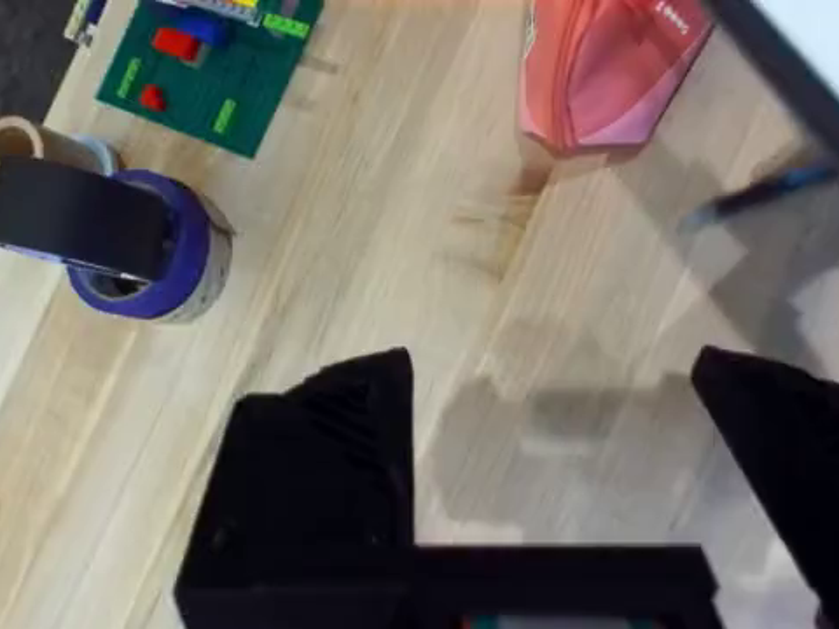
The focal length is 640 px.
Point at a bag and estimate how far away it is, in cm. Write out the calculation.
Location: (610, 53)
Edge pixels: (521, 76), (684, 76)
Size in pixels = 684 − 521 = 163 px
Real size ≈ 8.9 cm
Distance = focal length × real size / size in pixels = 640 × 8.9 / 163 = 34.9 cm
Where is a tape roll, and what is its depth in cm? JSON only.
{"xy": [175, 297], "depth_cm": 41.5}
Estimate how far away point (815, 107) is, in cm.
14.1
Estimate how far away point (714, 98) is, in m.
0.361
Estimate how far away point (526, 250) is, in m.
0.381
